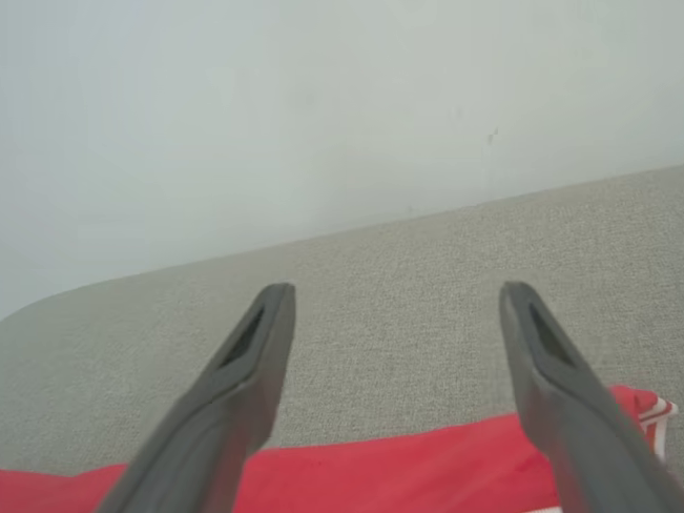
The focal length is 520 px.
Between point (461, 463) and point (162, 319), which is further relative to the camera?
point (162, 319)

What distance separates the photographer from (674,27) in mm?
435

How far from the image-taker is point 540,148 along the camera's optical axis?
536mm

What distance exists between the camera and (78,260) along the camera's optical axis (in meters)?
0.838

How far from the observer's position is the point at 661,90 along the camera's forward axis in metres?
0.467

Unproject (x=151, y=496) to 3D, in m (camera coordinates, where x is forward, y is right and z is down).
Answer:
(0.066, -0.023, 0.029)

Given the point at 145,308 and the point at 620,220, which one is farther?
the point at 145,308

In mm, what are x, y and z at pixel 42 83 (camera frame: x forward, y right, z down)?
(671, -365, -212)

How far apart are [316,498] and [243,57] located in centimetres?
48.2

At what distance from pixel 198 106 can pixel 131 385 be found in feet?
1.170

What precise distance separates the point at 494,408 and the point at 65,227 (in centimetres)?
74.1

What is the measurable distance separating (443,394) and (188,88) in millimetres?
494

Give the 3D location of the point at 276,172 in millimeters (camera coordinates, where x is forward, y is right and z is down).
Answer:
(647, -78, -103)

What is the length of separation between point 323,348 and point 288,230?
37.3 centimetres

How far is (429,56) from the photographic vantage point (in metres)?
0.516

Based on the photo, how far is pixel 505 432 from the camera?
0.687 ft

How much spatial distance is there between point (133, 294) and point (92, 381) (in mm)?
128

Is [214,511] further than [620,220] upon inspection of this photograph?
No

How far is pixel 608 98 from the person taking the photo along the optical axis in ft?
1.596

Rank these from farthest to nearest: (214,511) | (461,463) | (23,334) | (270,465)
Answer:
(23,334) → (270,465) → (461,463) → (214,511)

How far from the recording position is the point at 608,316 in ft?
0.866

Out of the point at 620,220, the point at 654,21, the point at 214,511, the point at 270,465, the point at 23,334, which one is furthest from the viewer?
the point at 23,334

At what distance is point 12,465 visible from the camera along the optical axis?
37.3 centimetres
